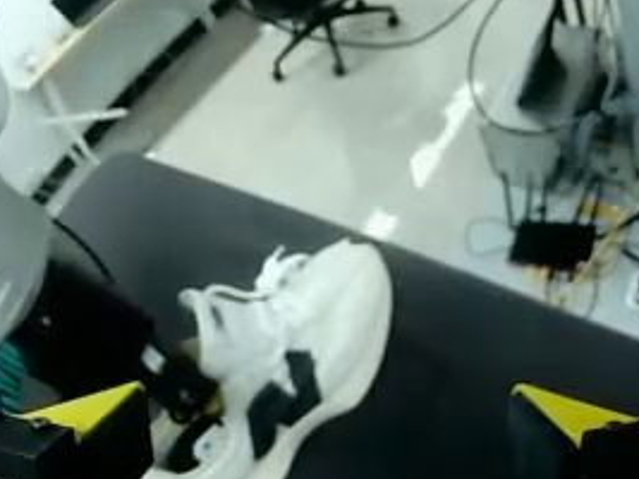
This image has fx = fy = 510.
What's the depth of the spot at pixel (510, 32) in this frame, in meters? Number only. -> 1.82
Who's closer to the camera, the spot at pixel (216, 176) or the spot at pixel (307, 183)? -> spot at pixel (307, 183)
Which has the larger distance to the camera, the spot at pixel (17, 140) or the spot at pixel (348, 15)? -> spot at pixel (17, 140)
